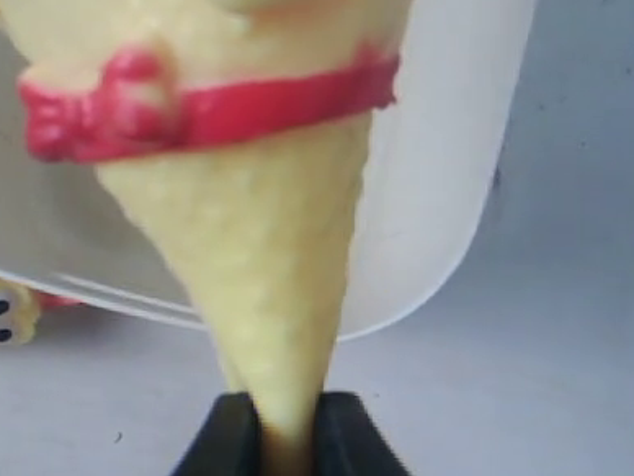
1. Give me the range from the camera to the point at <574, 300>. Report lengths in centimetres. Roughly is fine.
38 centimetres.
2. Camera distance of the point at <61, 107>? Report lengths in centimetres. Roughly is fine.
8 centimetres.
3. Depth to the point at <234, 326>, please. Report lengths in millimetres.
97 millimetres.
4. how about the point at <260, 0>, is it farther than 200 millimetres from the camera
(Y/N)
N.
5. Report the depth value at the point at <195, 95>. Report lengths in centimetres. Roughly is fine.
8 centimetres.
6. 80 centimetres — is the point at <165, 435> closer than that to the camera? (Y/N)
Y.
